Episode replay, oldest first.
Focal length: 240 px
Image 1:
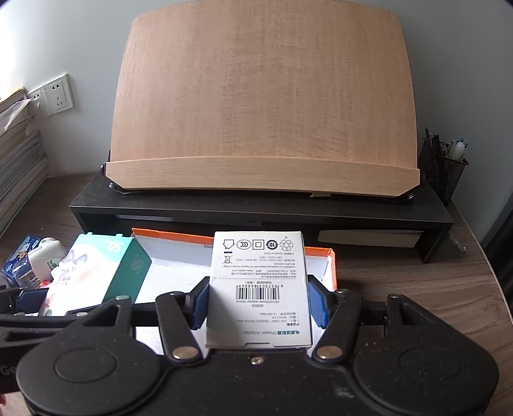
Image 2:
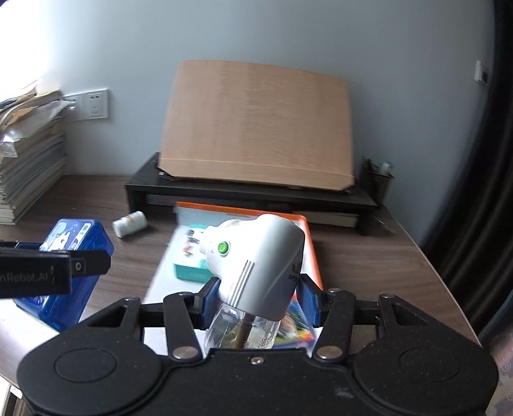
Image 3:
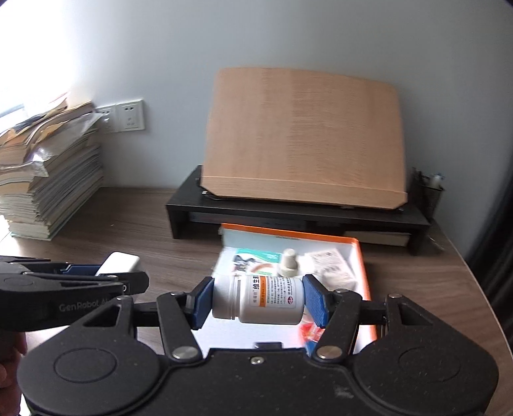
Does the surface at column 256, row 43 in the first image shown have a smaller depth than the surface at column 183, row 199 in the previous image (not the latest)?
yes

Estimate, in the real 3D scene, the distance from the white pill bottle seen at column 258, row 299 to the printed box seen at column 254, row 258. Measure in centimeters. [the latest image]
23.9

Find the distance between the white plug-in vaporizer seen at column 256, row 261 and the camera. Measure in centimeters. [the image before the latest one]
11.3

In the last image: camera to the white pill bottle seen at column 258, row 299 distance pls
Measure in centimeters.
12.4

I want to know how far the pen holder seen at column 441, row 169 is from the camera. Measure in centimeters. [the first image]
32.5

